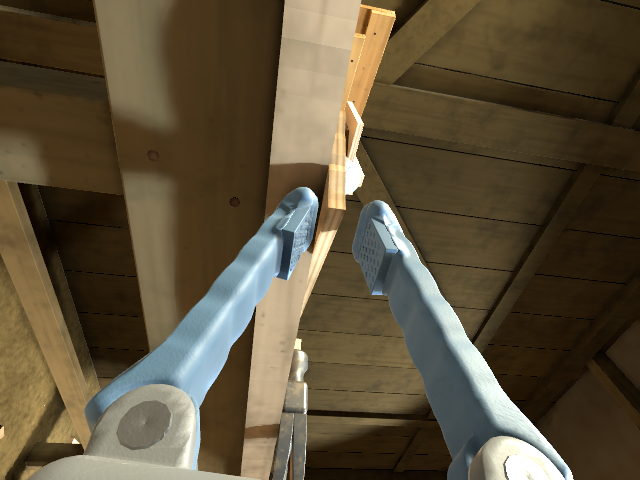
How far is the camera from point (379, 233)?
0.484 feet

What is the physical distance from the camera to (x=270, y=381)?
286mm

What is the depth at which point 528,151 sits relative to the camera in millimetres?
1039

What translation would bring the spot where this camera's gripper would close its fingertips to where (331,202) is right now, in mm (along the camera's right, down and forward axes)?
(-2, -10, -5)

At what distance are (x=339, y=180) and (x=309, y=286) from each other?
10.7 centimetres

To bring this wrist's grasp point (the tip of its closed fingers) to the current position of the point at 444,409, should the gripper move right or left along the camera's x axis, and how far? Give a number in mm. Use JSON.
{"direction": "right", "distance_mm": 27}

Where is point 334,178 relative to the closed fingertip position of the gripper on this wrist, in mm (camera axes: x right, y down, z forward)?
(-1, -24, 3)

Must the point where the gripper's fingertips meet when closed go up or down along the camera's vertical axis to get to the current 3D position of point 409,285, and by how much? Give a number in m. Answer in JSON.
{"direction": "down", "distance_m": 0.026}

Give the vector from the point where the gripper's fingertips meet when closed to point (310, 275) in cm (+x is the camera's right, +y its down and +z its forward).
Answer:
(-1.5, 3.5, 6.6)

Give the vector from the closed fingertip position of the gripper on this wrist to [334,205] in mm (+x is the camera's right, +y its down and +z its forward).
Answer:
(-1, -8, -6)

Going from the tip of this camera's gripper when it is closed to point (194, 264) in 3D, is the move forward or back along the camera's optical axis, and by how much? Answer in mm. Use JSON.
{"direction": "forward", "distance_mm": 68}

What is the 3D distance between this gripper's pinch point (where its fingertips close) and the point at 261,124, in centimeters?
7.2

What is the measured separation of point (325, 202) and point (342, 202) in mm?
12

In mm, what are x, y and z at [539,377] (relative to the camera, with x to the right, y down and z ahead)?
(1161, 727, 1779)

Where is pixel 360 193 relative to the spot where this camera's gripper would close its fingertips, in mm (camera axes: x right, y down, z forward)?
(124, -143, 922)

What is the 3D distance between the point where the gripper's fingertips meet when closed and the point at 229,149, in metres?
0.079

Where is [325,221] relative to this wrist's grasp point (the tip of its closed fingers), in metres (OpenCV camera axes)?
(-0.005, -0.001, 0.004)

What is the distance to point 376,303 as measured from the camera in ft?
4.650

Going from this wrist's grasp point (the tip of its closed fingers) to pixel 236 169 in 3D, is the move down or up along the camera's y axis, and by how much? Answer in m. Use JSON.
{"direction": "up", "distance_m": 0.034}
